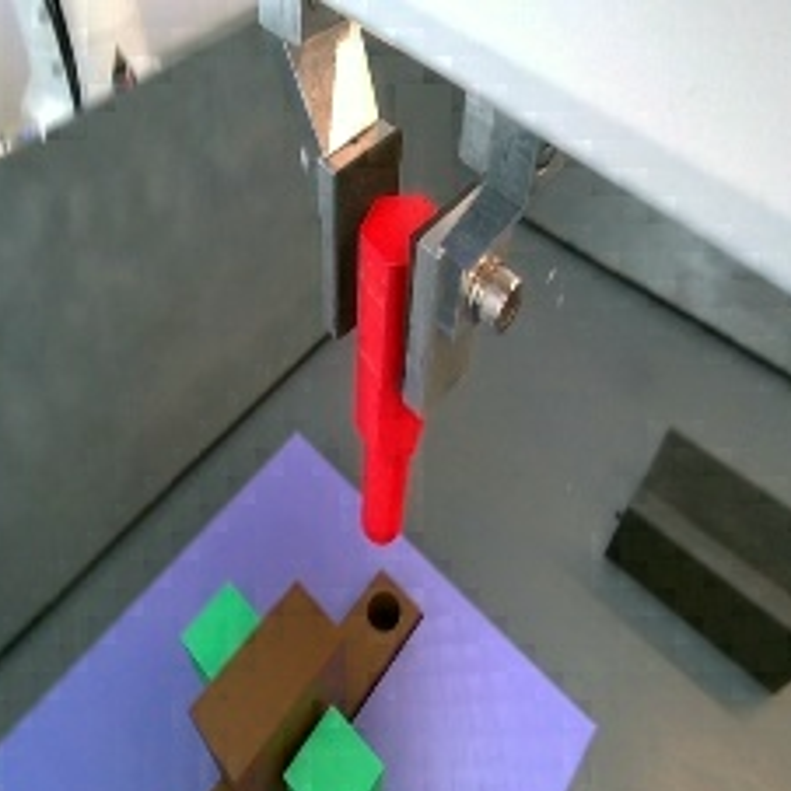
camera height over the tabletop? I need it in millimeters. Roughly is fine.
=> 347
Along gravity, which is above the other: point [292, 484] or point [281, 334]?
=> point [292, 484]
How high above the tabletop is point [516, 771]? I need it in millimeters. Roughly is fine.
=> 54
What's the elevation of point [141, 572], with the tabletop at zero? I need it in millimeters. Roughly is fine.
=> 0
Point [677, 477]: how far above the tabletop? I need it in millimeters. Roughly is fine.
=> 20
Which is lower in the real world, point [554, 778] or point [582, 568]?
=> point [582, 568]
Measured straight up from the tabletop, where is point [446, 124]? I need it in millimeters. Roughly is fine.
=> 59
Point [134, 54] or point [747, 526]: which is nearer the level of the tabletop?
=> point [747, 526]
